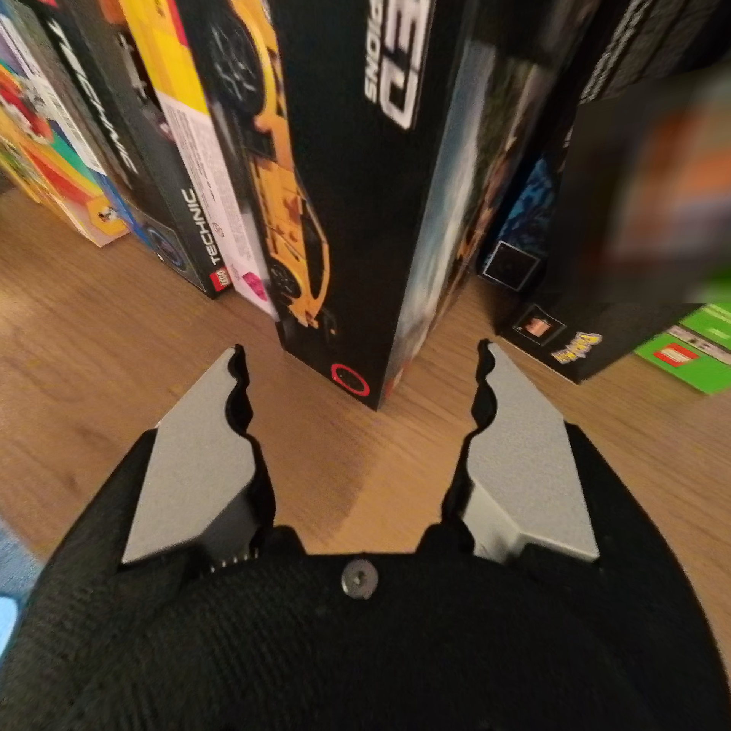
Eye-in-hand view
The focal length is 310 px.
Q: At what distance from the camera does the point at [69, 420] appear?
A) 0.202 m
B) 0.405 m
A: A)
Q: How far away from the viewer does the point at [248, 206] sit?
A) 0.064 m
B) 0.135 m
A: B)
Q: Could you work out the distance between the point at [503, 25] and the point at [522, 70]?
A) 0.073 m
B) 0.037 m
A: B)
